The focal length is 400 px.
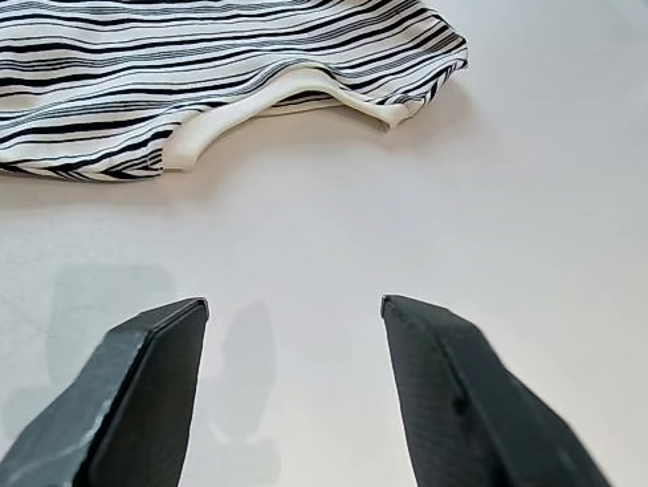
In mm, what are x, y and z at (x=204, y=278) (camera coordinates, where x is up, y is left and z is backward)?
(-15, 53, -177)

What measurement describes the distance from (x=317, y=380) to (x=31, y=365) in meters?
0.110

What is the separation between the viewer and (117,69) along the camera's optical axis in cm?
21.4

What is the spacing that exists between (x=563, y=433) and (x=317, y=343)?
0.423ft

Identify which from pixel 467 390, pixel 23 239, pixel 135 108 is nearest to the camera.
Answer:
pixel 467 390

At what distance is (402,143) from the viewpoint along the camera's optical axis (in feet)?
0.880

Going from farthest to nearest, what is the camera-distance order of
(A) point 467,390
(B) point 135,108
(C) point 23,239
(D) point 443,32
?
1. (D) point 443,32
2. (B) point 135,108
3. (C) point 23,239
4. (A) point 467,390

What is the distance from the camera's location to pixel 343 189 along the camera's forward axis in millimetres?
232

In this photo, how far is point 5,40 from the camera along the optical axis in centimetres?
19.5

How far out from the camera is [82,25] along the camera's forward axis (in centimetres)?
22.1

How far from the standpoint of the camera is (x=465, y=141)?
0.293 m

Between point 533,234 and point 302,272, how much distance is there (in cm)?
16.5

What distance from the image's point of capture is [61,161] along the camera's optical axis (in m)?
0.173

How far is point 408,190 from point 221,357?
0.494 feet

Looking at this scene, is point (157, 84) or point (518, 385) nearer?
point (518, 385)

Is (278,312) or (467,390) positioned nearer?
(467,390)

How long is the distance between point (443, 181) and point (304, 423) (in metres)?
0.175

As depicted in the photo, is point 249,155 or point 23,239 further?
point 249,155

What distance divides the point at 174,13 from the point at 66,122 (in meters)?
0.110

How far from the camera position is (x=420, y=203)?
9.76 inches

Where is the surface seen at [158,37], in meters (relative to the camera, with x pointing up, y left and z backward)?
(0.117, 0.095, -0.238)

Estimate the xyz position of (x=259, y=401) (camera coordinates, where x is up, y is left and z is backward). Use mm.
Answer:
(-64, 26, -157)

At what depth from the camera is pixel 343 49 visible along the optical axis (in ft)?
0.972
